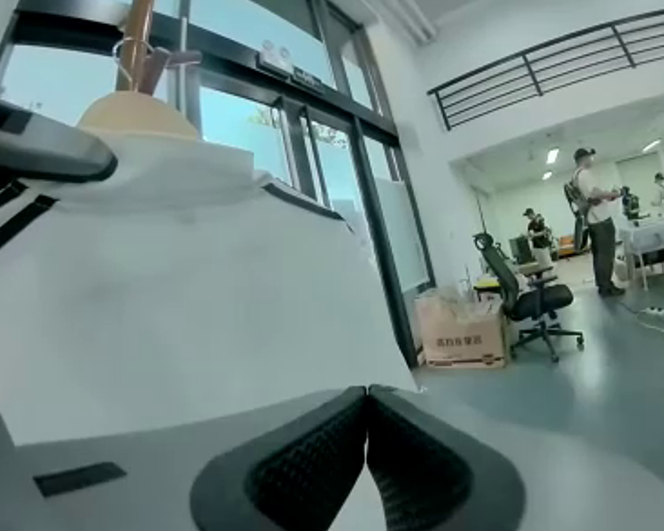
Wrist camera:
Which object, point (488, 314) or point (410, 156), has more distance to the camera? Point (410, 156)
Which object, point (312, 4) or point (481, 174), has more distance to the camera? Point (481, 174)
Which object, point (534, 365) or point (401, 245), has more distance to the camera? Point (401, 245)
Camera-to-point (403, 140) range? 10.2 feet
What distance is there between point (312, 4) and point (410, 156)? 7.3 feet
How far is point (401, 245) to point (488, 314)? 3.7 feet
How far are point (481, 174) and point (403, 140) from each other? 9.3 feet
